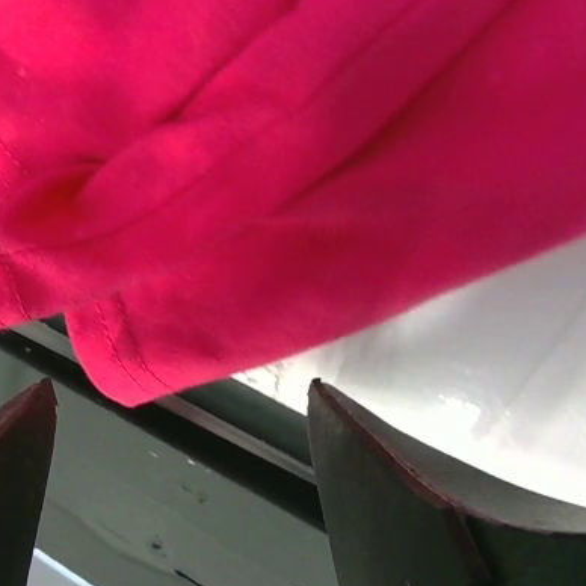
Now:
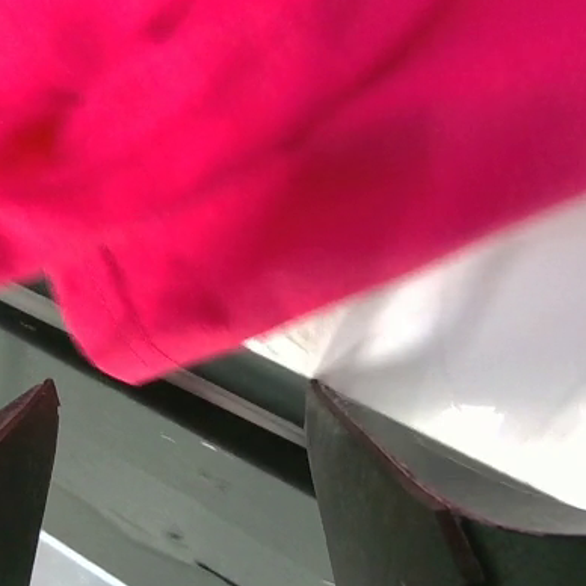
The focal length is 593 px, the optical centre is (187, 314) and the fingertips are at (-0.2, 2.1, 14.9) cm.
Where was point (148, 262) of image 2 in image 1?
[153, 305]
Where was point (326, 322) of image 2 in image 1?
[303, 357]
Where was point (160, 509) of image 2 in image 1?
[143, 520]
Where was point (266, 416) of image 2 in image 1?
[243, 436]
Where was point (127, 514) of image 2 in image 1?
[111, 524]
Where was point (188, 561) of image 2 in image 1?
[166, 569]
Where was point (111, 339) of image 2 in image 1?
[112, 367]
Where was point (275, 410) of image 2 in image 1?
[252, 431]
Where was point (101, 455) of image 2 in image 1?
[89, 468]
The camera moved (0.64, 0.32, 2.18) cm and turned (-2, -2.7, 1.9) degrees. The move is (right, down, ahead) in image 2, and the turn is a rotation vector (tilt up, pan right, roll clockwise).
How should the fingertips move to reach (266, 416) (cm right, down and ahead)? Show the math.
Match in image 1: (243, 436)
Lens distortion: small
Corrected for the turn = (243, 436) rotated by (2, 2.7, -1.9) degrees = (275, 413)
Shift in x = 275 − 266 = 9 px, too small to triangulate
Depth by eye ≈ 16.6 cm
Right of the camera = (x − centre x) × depth ÷ focal length = (266 − 187) × 16.6 ÷ 593 = 2.2 cm
Down from the camera = (y − centre y) × depth ÷ focal length = (416 − 314) × 16.6 ÷ 593 = 2.9 cm
Offset = (right, down, depth) − fingertips = (2.2, 2.9, 16.6) − (-0.2, 2.1, 14.9) = (2.4, 0.8, 1.7) cm
Between the fingers? no
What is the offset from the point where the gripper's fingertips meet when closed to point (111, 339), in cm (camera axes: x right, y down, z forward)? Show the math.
Match in image 1: (112, 367)
Lens distortion: small
Corrected for the turn = (112, 367) rotated by (2, 2.7, -1.9) degrees = (142, 348)
Shift in x = 142 − 111 = 31 px
Pixels from centre = 142 − 187 = -45 px
Depth = (focal length × move right − pixels from centre × move ahead) ÷ shift = (593 × 0.64 − (-45) × 2.18) ÷ 31 = (379.52 − (-98.1)) ÷ 31 = 477.62 ÷ 31 = 15.4 cm
Right of the camera = (x − centre x) × depth ÷ focal length = (111 − 187) × 15.4 ÷ 593 = -2.0 cm
Down from the camera = (y − centre y) × depth ÷ focal length = (339 − 314) × 15.4 ÷ 593 = 0.6 cm
Offset = (right, down, depth) − fingertips = (-2.0, 0.6, 15.4) − (-0.2, 2.1, 14.9) = (-1.8, -1.5, 0.5) cm
Between the fingers? maybe
